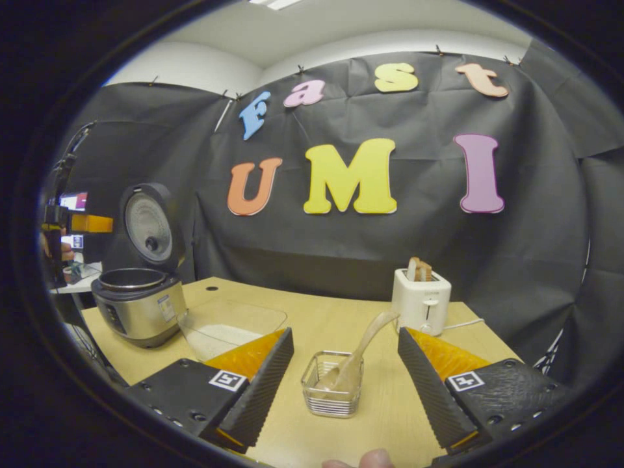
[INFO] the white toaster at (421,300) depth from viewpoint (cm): 42
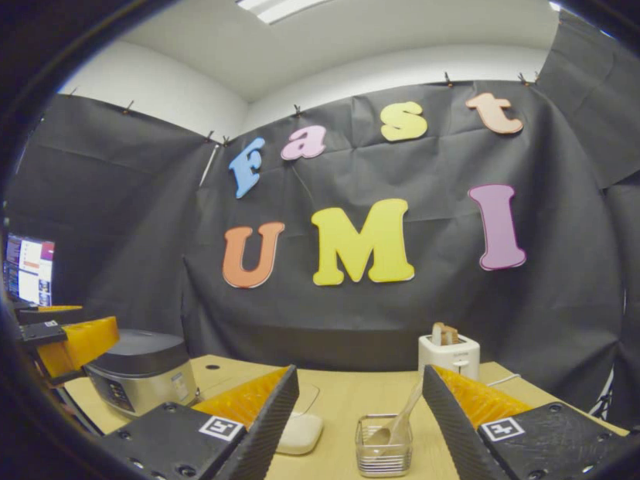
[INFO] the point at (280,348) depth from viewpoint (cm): 88
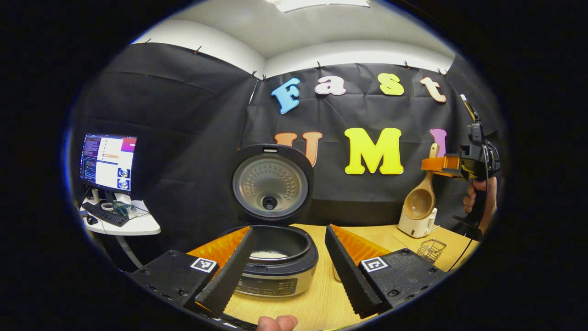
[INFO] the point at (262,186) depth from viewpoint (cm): 35
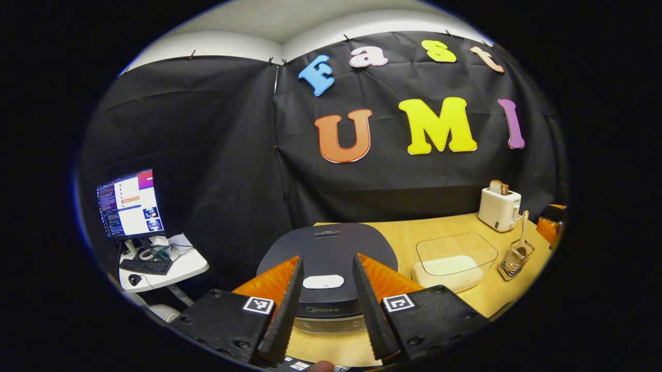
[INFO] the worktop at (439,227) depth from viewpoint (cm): 55
